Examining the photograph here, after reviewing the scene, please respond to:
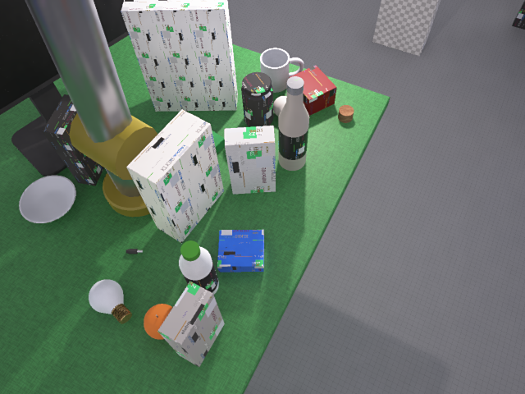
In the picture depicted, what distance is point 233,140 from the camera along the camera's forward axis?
2.649ft

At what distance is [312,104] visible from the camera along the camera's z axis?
1.022m

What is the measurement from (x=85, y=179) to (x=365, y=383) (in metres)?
1.210

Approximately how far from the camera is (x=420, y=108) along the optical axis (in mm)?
2250

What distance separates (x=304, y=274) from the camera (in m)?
1.817

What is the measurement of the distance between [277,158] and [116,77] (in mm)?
405

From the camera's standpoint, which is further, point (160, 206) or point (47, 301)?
point (47, 301)

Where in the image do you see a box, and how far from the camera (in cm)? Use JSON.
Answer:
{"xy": [179, 175], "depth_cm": 75.5}

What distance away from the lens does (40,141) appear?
3.360ft

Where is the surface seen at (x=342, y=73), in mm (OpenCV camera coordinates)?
(427, -659, 2394)

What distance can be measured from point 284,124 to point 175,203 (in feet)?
0.834

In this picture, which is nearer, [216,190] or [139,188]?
[139,188]

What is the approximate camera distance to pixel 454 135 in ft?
7.071

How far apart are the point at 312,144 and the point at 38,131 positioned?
633mm

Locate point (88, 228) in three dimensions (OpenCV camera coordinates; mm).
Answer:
(-356, 64, 915)

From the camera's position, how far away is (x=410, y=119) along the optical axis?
2216 mm

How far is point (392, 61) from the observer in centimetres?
242.7

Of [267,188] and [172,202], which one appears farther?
[267,188]
